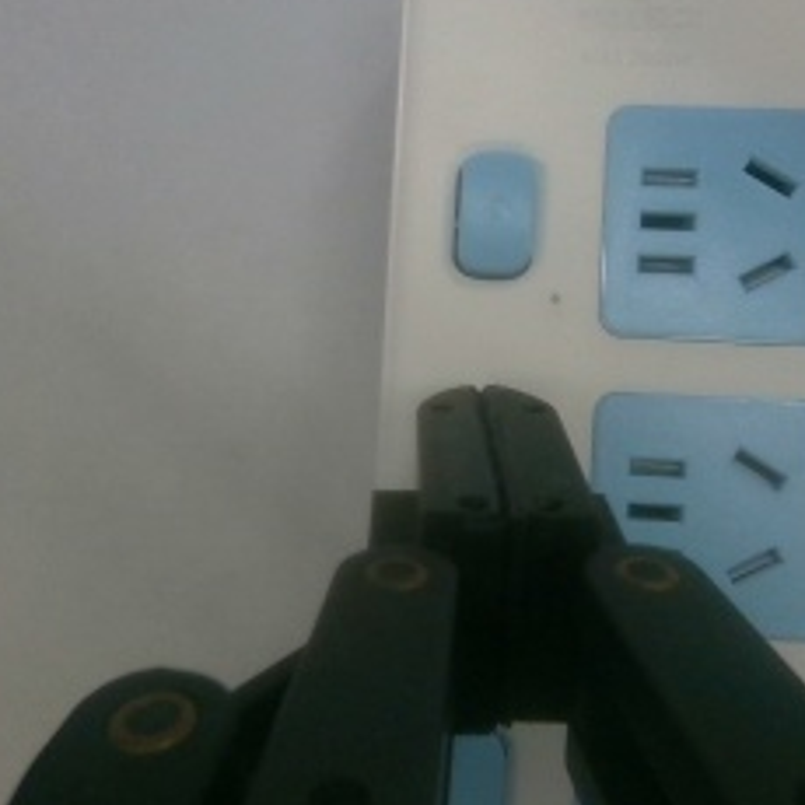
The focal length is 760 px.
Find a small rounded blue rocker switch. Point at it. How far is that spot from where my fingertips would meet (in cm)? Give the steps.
Where the fingertips would meet: pixel (472, 439), depth ≈ 11.2 cm
Small rounded blue rocker switch: pixel (498, 211), depth ≈ 11.1 cm
Ahead = object depth − fingertip depth = 11.1 − 11.2 = -0.1 cm
Right of the fingertips ≈ 0.4 cm
Down from the fingertips ≈ -3.3 cm
Total distance = √(ahead² + right² + down²) = √((-0.1)² + 0.4² + (-3.3)²) = 3.3 cm
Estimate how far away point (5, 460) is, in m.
0.150
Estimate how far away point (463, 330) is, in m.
0.113
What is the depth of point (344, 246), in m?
0.145
